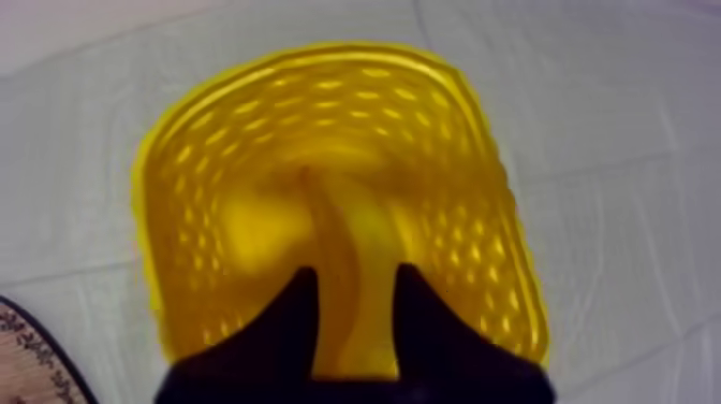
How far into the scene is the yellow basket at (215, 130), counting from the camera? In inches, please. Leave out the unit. 8.6
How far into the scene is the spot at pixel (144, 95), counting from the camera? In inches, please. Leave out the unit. 11.6
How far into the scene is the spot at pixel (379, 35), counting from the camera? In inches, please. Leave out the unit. 12.8
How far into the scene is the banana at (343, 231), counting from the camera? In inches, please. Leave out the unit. 11.1
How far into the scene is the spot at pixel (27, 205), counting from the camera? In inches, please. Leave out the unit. 10.6
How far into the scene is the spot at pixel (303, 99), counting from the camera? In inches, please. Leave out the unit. 9.5
